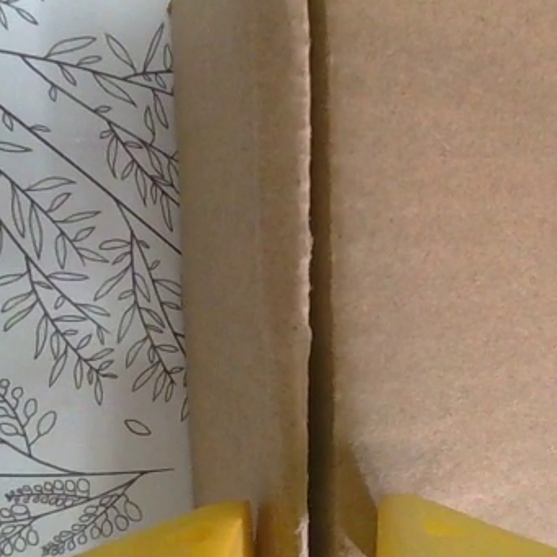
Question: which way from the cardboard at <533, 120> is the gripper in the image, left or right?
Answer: left

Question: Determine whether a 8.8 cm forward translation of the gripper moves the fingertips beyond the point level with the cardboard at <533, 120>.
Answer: Yes

